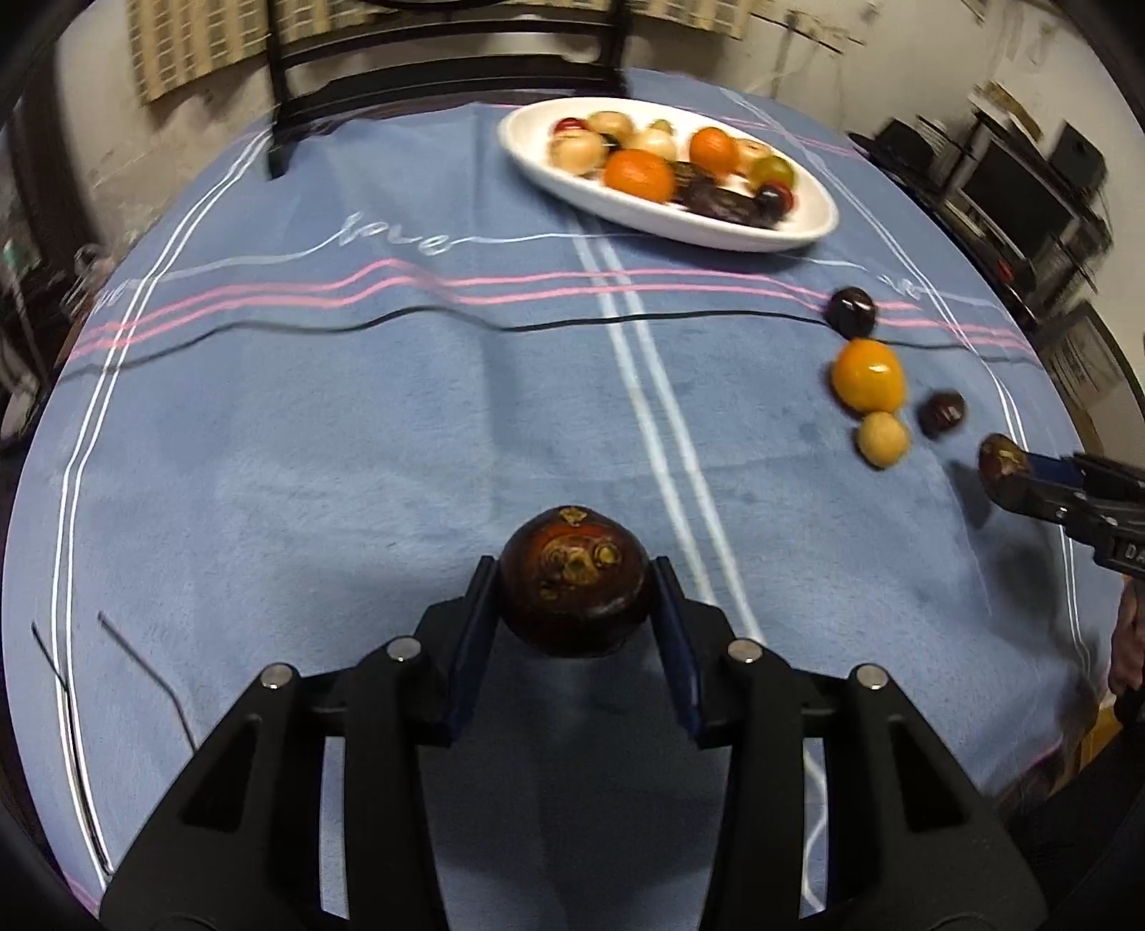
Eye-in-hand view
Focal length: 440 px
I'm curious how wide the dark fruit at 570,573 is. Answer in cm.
3.8 cm wide.
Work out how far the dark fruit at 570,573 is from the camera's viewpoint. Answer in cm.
The depth is 10.3 cm.
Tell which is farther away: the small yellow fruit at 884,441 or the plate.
I think the plate.
